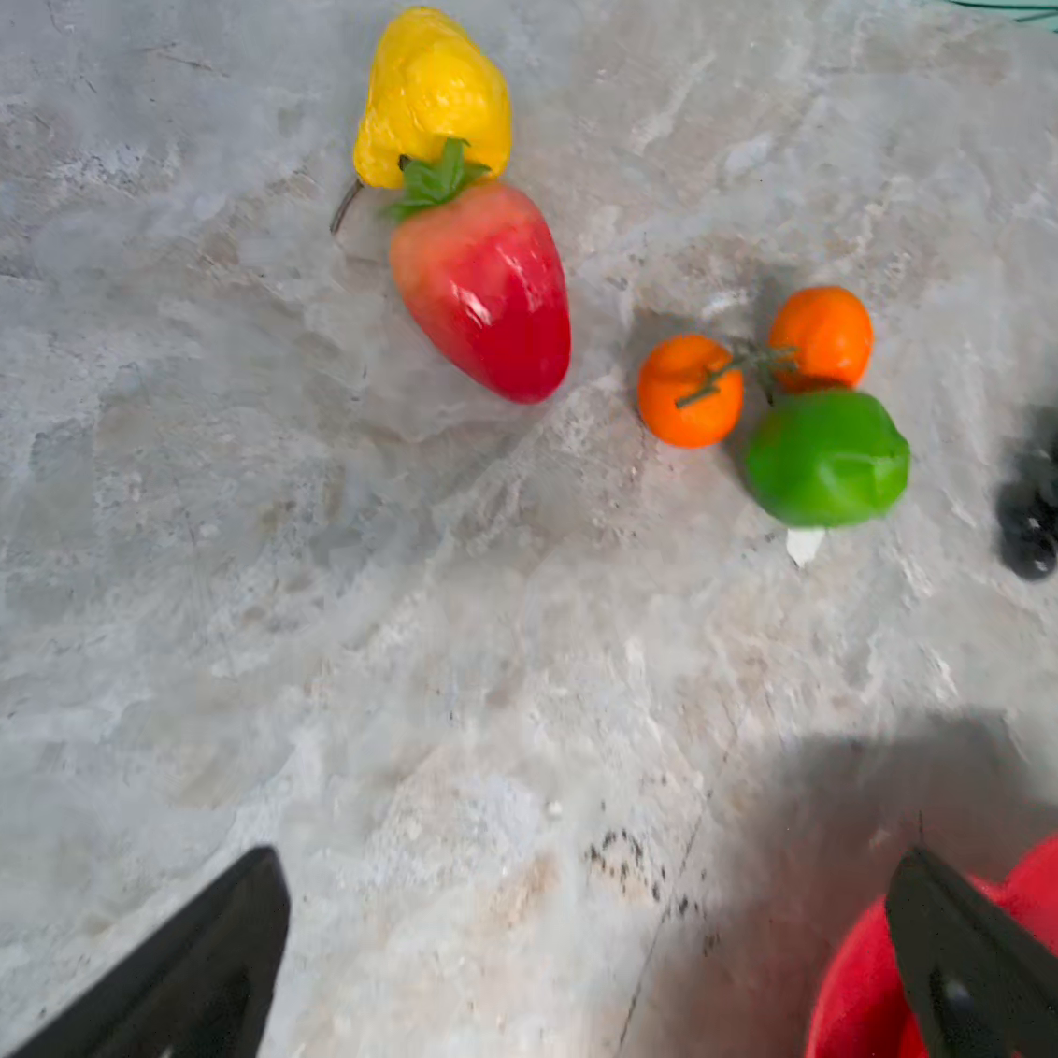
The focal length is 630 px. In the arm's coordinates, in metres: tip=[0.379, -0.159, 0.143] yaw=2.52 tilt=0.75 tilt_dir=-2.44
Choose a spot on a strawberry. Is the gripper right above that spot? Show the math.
Strawberry: pixel (484, 290)
Spot straight below the gripper: (494, 769)
Error right in the picture ≈ -0.012 m
Error up in the picture ≈ 0.148 m
Picture right, in the arm's axes = (cos(yaw), sin(yaw)) = (cos(2.52), sin(2.52)) = (-0.813, 0.582)
Picture up, in the arm's axes = (-sin(yaw), cos(yaw)) = (-0.582, -0.813)
Move = error right * picture right + error up * picture up = -0.012 * (-0.813, 0.582) + 0.148 * (-0.582, -0.813) = (-0.076, -0.127) m
New position = tip + move = (0.379, -0.159) + (-0.076, -0.127) = (0.303, -0.286) m
Distance to move = sqrt((-0.076)^2 + (-0.127)^2) = 0.148 m
Lined up (within 0.02 m)? 0.148 >= 0.02, so no
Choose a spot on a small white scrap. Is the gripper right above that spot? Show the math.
Small white scrap: pixel (804, 545)
Spot straight below the gripper: (494, 769)
Error right in the picture ≈ 0.129 m
Error up in the picture ≈ 0.080 m
Picture right, in the arm's axes = (cos(yaw), sin(yaw)) = (cos(2.52), sin(2.52)) = (-0.813, 0.582)
Picture up, in the arm's axes = (-sin(yaw), cos(yaw)) = (-0.582, -0.813)
Move = error right * picture right + error up * picture up = 0.129 * (-0.813, 0.582) + 0.080 * (-0.582, -0.813) = (-0.151, 0.010) m
New position = tip + move = (0.379, -0.159) + (-0.151, 0.010) = (0.228, -0.149) m
Distance to move = sqrt((-0.151)^2 + 0.010^2) = 0.151 m
Lined up (within 0.02 m)? 0.151 >= 0.02, so no
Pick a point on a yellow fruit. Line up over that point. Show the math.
Yellow fruit: pixel (430, 92)
Spot straight below the gripper: (494, 769)
Error right in the picture ≈ -0.034 m
Error up in the picture ≈ 0.212 m
Picture right, in the arm's axes = (cos(yaw), sin(yaw)) = (cos(2.52), sin(2.52)) = (-0.813, 0.582)
Picture up, in the arm's axes = (-sin(yaw), cos(yaw)) = (-0.582, -0.813)
Move = error right * picture right + error up * picture up = -0.034 * (-0.813, 0.582) + 0.212 * (-0.582, -0.813) = (-0.096, -0.192) m
New position = tip + move = (0.379, -0.159) + (-0.096, -0.192) = (0.283, -0.351) m
Distance to move = sqrt((-0.096)^2 + (-0.192)^2) = 0.215 m
Already lined up (within 0.02 m)? 0.215 >= 0.02, so no
